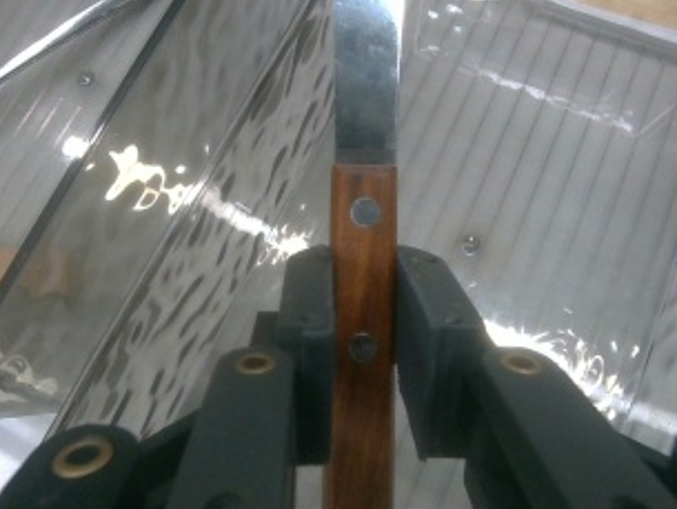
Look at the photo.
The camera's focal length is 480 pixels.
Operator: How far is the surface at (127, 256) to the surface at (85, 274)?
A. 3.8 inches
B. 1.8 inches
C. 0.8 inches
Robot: C
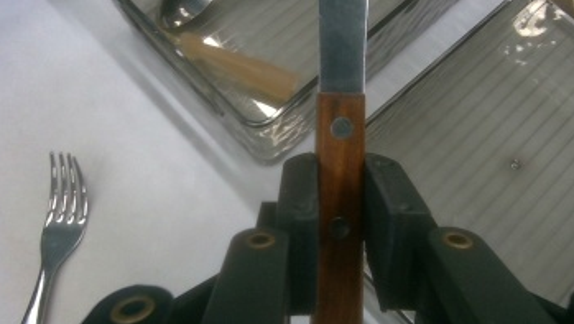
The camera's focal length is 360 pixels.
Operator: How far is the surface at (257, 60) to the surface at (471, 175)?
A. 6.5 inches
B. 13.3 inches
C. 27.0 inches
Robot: A
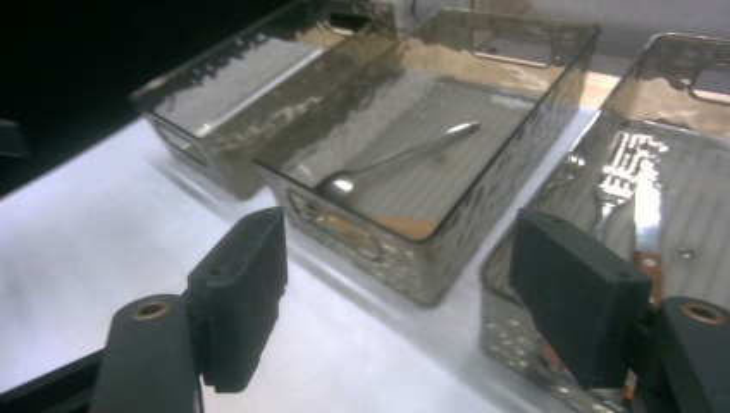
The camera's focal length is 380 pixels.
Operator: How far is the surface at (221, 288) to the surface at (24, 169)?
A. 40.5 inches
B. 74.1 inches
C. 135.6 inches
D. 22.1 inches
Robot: D
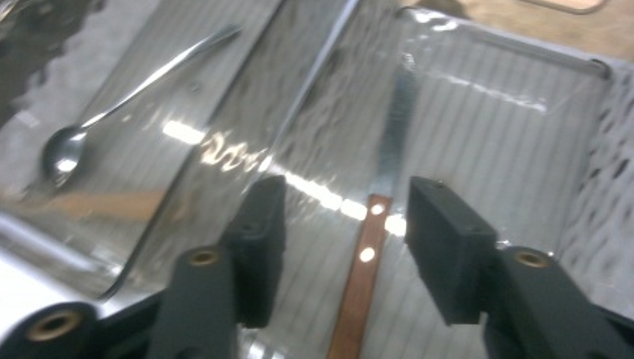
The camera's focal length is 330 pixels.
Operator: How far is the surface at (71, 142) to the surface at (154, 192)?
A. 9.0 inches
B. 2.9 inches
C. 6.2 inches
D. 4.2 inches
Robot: B
